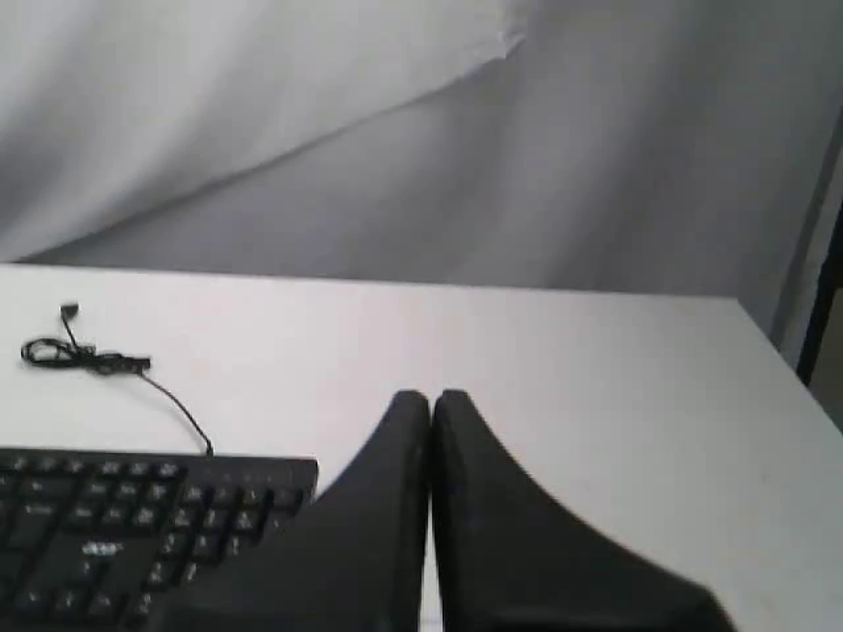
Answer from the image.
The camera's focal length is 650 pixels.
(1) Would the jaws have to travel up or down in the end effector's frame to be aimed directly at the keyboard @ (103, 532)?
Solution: down
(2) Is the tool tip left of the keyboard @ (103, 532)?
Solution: no
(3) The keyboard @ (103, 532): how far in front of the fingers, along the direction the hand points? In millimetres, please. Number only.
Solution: 217
